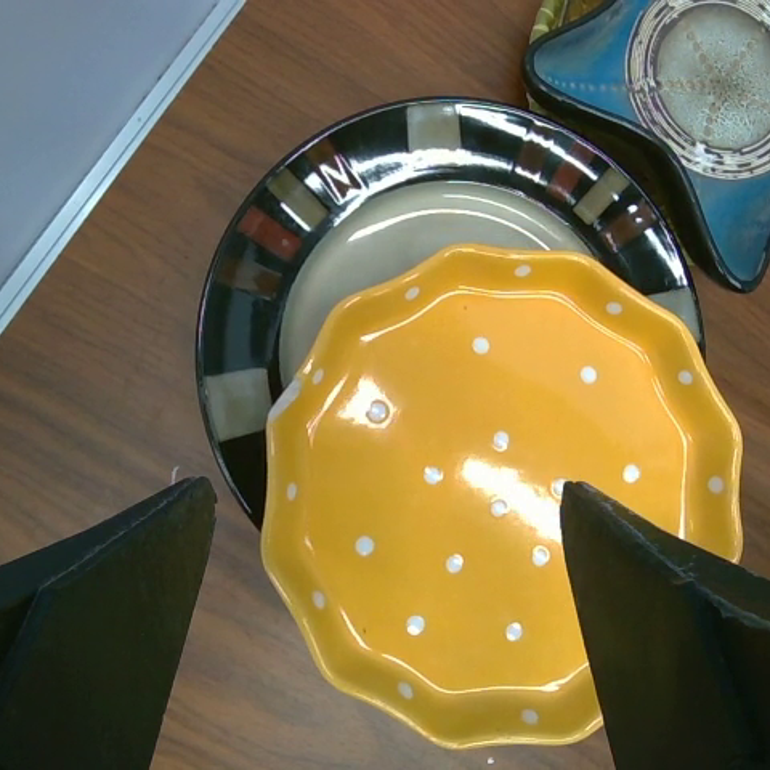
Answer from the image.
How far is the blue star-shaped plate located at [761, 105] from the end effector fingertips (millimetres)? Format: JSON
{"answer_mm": 299}
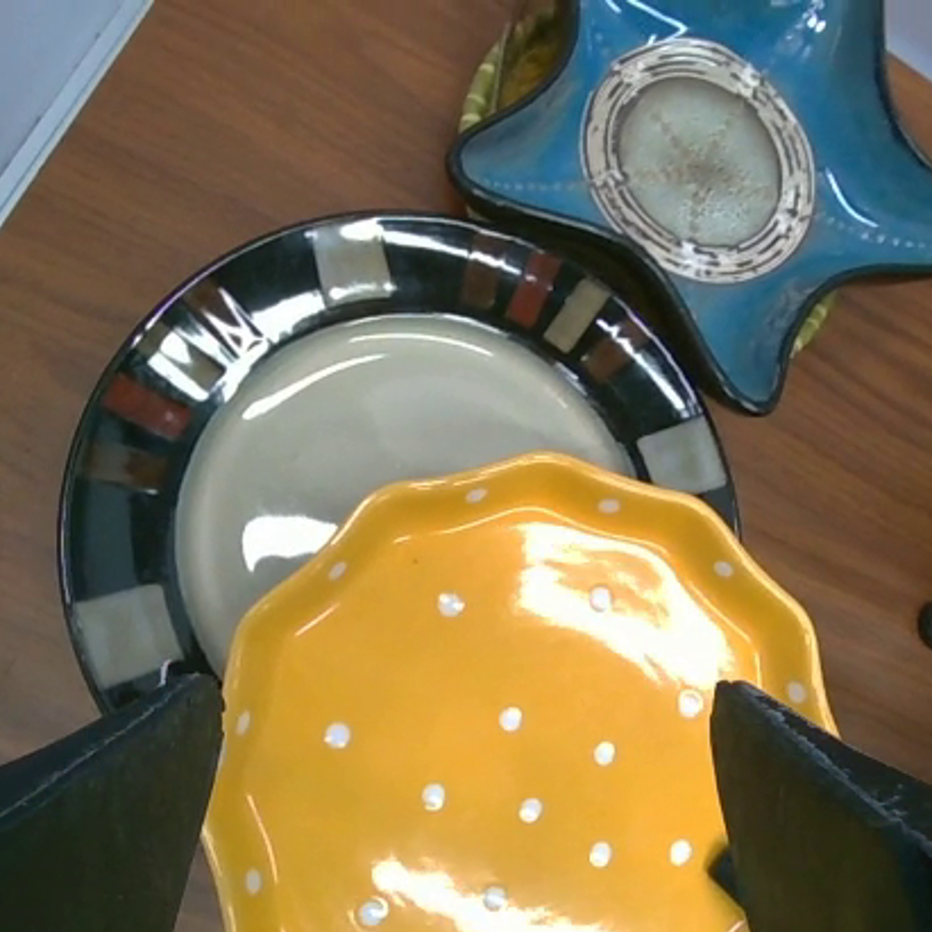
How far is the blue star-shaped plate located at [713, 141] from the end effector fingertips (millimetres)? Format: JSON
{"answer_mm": 302}
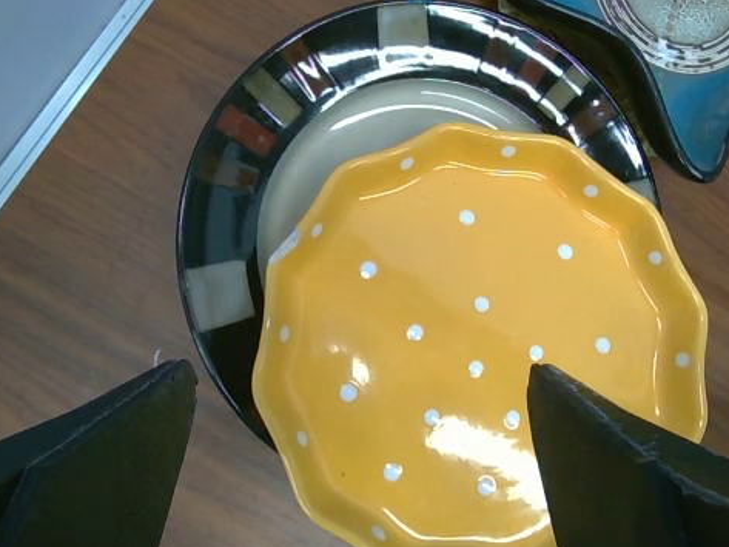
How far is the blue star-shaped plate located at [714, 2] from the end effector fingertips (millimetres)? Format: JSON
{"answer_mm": 296}
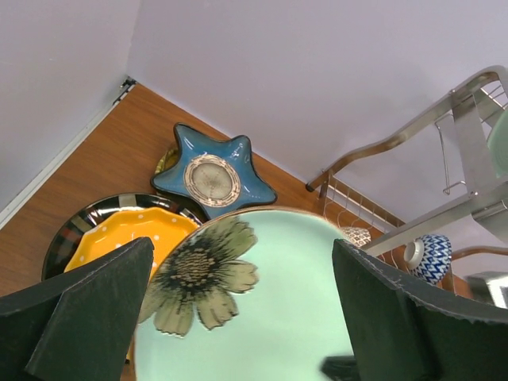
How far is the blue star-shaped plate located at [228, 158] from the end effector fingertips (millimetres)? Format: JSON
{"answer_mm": 446}
